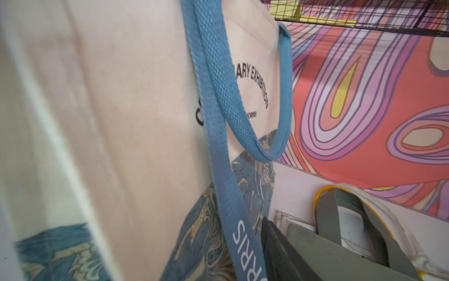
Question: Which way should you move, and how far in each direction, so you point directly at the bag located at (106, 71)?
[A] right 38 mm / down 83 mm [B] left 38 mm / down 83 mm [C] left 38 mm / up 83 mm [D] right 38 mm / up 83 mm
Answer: [C] left 38 mm / up 83 mm

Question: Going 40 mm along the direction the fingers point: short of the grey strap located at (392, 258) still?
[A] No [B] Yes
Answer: [B] Yes

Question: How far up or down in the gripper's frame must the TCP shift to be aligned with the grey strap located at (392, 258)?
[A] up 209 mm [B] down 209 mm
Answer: [B] down 209 mm

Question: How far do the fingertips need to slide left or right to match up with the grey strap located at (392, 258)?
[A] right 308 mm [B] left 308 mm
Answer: [A] right 308 mm

